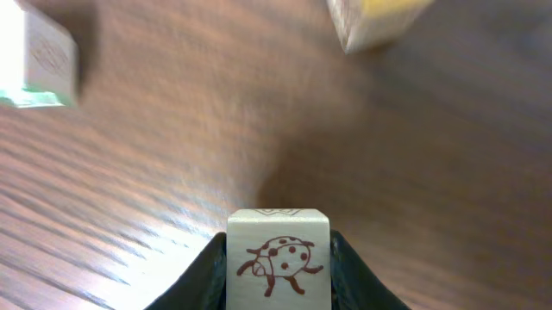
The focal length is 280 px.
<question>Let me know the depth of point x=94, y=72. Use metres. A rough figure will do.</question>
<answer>0.12 metres</answer>
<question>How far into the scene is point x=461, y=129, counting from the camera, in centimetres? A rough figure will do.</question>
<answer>12 centimetres</answer>
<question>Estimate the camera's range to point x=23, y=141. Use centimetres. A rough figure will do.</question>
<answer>12 centimetres</answer>
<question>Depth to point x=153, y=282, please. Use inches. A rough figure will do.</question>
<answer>5 inches</answer>
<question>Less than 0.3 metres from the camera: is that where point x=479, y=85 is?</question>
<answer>yep</answer>
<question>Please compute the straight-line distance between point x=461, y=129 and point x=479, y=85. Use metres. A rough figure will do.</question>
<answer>0.02 metres</answer>
